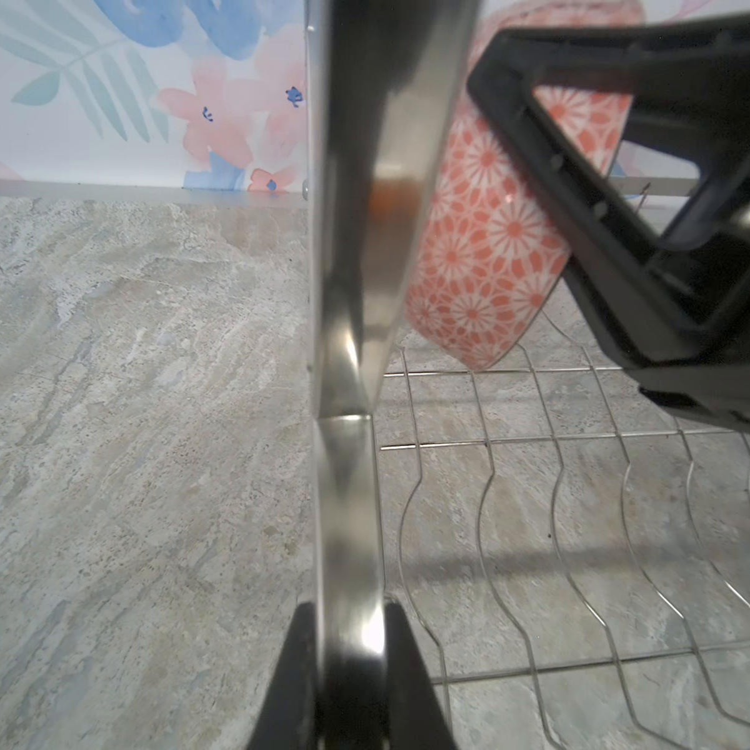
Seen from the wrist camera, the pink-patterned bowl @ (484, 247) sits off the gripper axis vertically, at 2.7 inches up.
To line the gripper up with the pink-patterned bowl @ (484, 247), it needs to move 1.4 inches right.
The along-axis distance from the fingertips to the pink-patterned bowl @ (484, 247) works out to 2.2 inches.
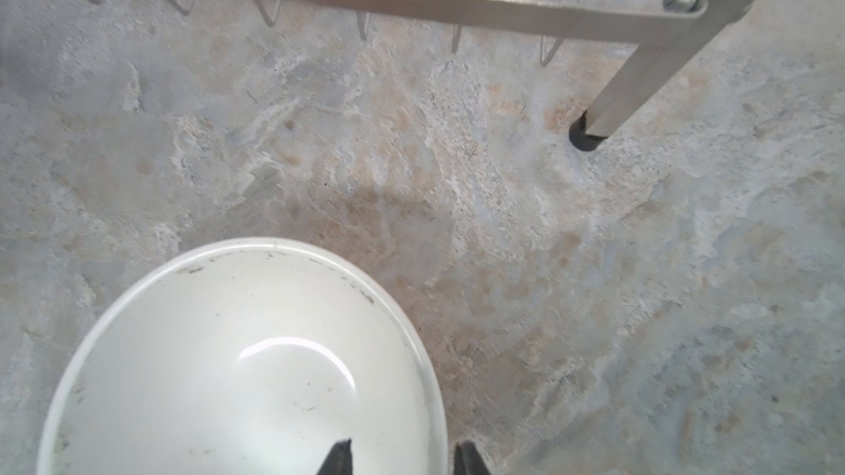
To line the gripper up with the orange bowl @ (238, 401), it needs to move 2.6 inches left.
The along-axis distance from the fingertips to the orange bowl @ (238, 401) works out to 2.0 inches.
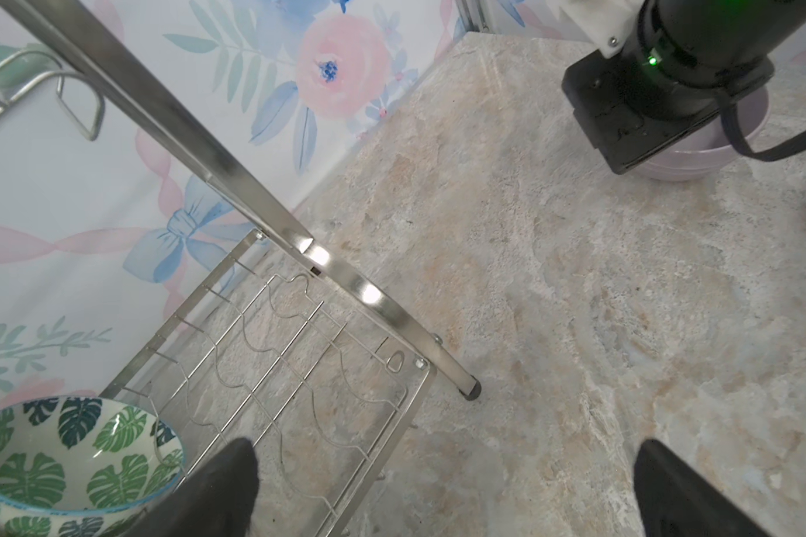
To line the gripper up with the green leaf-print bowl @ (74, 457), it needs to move 11.5 inches left.
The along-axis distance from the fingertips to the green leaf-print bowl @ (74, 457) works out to 5.7 inches.
